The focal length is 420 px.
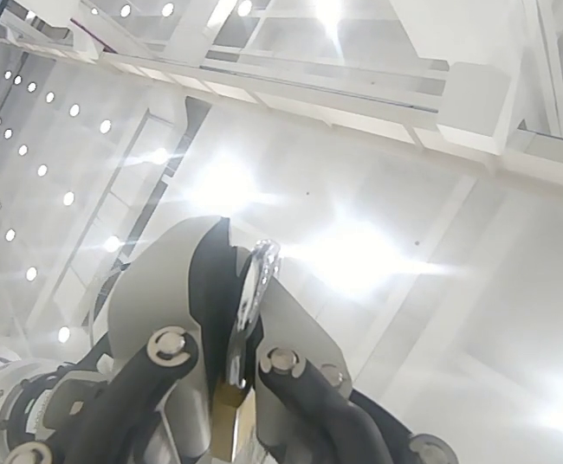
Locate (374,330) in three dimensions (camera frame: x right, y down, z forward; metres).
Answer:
(0.956, 1.011, 4.297)

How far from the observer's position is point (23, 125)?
642.1cm

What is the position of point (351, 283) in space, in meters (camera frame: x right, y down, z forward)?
(0.736, 0.548, 4.453)

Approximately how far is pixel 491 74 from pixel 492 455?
3.367 metres

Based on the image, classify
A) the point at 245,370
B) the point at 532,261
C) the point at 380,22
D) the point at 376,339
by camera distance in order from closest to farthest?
the point at 245,370 → the point at 532,261 → the point at 376,339 → the point at 380,22

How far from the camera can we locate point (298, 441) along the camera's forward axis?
0.085 metres

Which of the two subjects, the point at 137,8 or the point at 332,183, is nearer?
the point at 332,183

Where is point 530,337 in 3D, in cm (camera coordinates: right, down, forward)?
(203.5, 86.1, 345.9)

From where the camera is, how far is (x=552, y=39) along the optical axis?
4076 mm

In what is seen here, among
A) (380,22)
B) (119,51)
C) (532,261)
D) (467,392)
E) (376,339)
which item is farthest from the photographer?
(119,51)

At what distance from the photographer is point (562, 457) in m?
2.803

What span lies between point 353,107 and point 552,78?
1.954 metres

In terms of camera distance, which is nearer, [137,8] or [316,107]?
[316,107]

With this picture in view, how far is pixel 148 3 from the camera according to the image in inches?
221.34

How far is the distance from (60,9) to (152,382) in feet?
19.191

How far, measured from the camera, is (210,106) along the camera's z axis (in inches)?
218.80

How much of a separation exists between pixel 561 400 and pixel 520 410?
0.972 feet

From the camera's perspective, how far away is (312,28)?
197.83 inches

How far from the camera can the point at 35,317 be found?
5.335 m

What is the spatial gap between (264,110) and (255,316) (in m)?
5.369

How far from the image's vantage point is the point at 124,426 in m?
0.072

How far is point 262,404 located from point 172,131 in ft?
19.283

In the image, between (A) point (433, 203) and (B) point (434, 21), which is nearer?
(B) point (434, 21)
